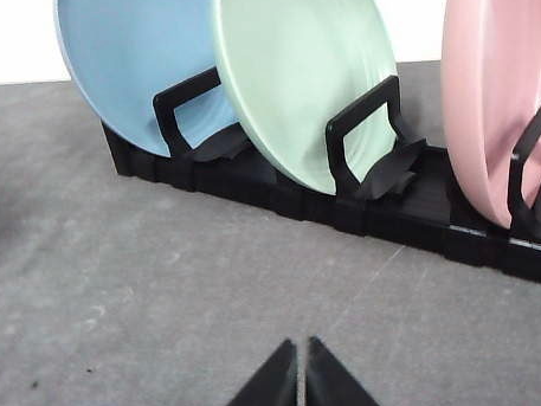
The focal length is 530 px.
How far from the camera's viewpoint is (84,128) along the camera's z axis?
0.617 metres

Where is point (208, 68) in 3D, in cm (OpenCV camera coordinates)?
(-5.9, -12.9, 52.5)

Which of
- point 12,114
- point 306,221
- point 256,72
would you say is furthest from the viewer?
point 12,114

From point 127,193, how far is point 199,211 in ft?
0.262

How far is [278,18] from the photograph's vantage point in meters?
0.398

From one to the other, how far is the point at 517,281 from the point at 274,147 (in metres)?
0.172

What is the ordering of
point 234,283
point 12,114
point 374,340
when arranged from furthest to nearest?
point 12,114
point 234,283
point 374,340

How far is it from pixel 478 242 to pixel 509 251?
1.8cm

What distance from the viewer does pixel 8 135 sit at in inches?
24.59

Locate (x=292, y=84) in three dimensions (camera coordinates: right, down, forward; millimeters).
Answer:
(17, -88, 401)

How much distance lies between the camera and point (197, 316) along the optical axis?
32.0 cm

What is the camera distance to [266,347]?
0.950ft

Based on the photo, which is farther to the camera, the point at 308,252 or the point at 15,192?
the point at 15,192

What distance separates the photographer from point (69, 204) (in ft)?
1.524

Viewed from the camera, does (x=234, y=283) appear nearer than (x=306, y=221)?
Yes

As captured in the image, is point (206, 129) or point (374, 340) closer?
point (374, 340)

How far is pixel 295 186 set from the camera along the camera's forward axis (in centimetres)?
38.9

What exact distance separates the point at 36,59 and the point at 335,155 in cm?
59.4

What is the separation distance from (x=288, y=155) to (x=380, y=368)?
16.3cm

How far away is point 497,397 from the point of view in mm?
242

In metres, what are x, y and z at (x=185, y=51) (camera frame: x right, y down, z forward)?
(-0.078, -0.140, 0.509)

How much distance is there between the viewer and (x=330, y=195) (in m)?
0.375

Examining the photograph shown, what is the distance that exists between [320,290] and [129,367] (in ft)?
0.385
